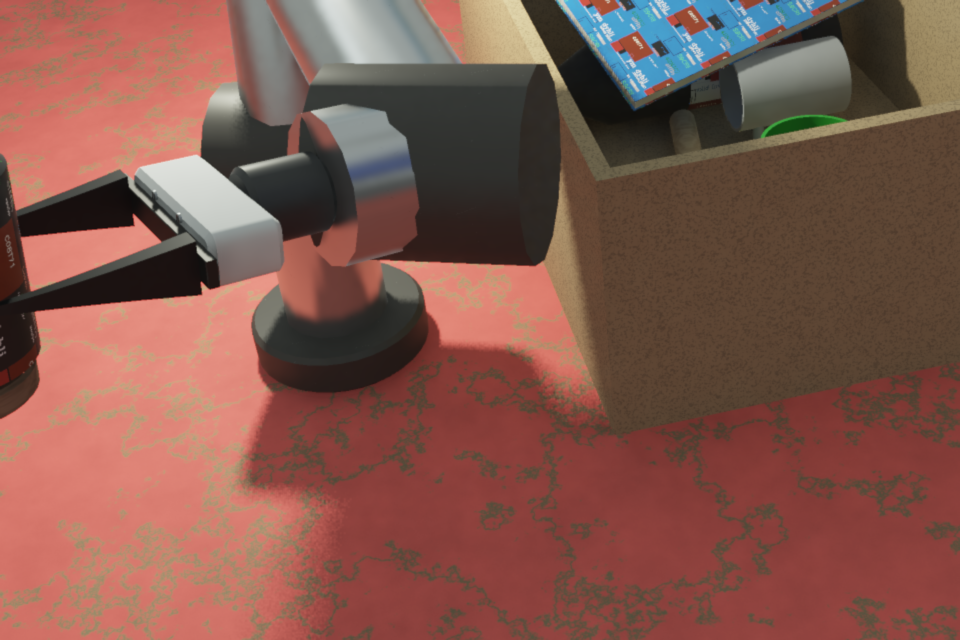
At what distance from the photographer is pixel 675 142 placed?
1.321 meters

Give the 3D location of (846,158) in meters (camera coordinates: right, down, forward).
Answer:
(0.244, -0.108, 0.928)

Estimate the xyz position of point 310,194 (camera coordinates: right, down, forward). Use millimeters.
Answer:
(-87, -64, 711)

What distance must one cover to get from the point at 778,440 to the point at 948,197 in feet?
0.682

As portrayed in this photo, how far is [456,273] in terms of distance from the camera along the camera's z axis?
4.018 ft

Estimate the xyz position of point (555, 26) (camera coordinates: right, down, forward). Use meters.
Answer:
(0.080, -0.312, 1.478)

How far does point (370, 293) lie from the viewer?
1.106 m

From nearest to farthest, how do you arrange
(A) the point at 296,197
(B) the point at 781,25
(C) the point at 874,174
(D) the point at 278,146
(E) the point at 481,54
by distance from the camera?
(A) the point at 296,197 < (C) the point at 874,174 < (D) the point at 278,146 < (B) the point at 781,25 < (E) the point at 481,54

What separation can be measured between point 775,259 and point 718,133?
16.59 inches

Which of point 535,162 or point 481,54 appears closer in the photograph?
point 535,162

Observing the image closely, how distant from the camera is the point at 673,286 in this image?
0.962 metres

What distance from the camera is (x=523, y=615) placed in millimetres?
903

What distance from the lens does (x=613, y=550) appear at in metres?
0.940

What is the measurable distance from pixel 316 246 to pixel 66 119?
894 millimetres

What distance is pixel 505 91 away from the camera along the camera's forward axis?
0.714 meters

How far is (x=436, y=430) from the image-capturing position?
1.059 m

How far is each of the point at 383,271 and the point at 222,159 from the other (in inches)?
8.17

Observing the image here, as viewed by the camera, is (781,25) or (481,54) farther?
(481,54)

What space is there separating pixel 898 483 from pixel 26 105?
108.8 cm

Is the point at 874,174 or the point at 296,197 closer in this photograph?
the point at 296,197

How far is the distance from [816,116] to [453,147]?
0.556 meters

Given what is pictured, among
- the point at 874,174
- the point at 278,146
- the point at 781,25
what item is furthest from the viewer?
the point at 781,25

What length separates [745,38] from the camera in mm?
1265
